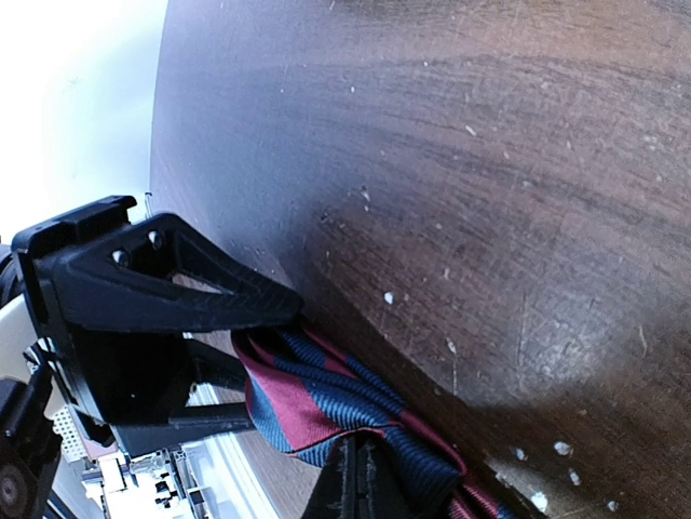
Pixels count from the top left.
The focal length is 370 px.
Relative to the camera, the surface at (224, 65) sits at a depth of 19 cm.
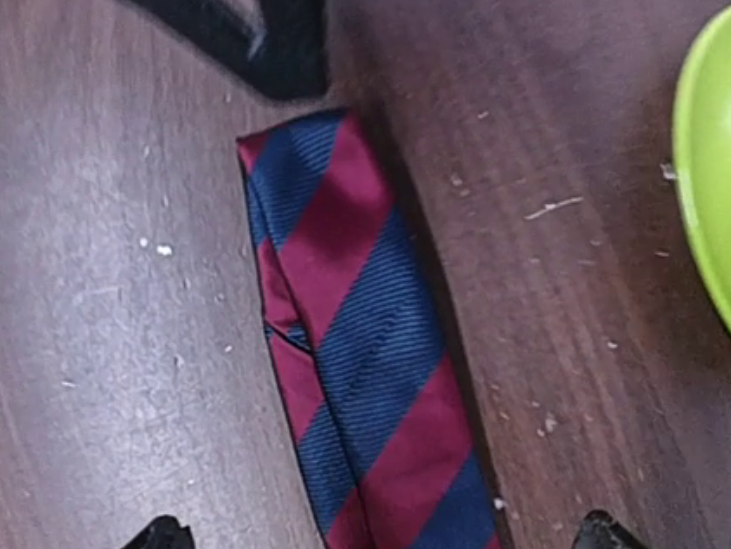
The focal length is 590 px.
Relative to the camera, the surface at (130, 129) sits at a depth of 17 cm.
